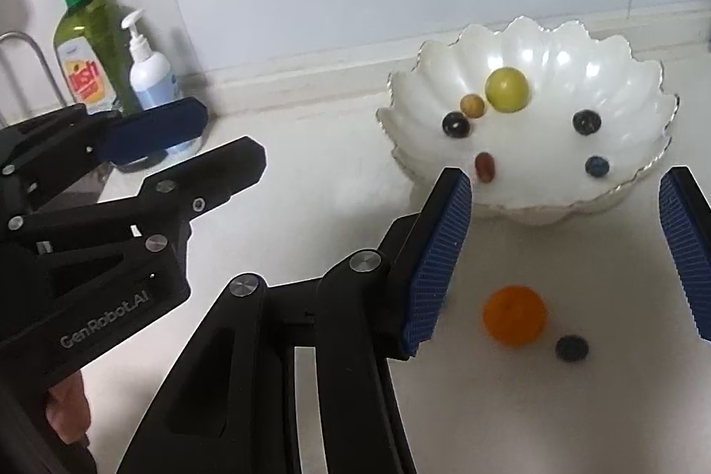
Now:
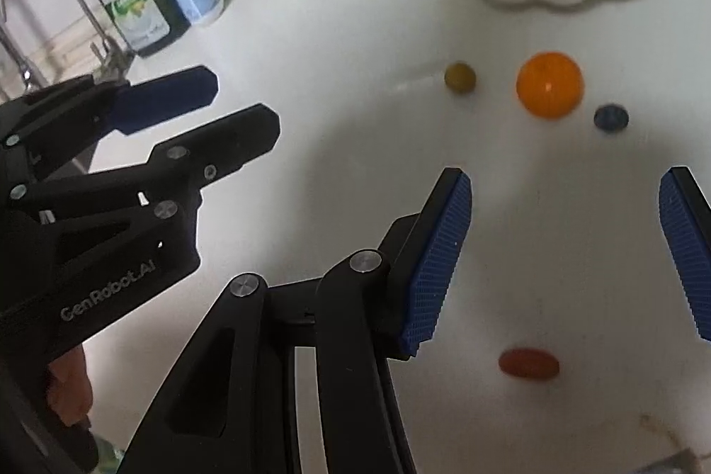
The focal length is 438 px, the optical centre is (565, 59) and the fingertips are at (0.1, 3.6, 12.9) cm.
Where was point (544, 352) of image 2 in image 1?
out of view
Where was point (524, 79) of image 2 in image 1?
[489, 311]
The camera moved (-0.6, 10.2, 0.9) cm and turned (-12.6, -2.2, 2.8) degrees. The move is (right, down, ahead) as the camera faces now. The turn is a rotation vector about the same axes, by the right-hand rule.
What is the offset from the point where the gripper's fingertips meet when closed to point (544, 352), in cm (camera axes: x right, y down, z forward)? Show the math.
In image 1: out of view, so can't triangulate
Estimated depth ≈ 18.1 cm
Right of the camera ≈ -1.0 cm
Down from the camera ≈ 14.5 cm
Offset = (right, down, depth) − fingertips = (-1.0, 14.5, 18.1) − (0.1, 3.6, 12.9) = (-1.1, 10.9, 5.2) cm
Between the fingers? no
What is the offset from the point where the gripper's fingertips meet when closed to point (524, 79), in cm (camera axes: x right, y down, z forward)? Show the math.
In image 1: (489, 311)
Lens distortion: too large to triangulate
Estimated depth ≈ 28.8 cm
Right of the camera = (x − centre x) × depth / focal length = (524 − 565) × 28.8 / 438 = -2.7 cm
Down from the camera = (y − centre y) × depth / focal length = (79 − 59) × 28.8 / 438 = 1.3 cm
Offset = (right, down, depth) − fingertips = (-2.7, 1.3, 28.8) − (0.1, 3.6, 12.9) = (-2.8, -2.3, 15.9) cm
Between the fingers? no
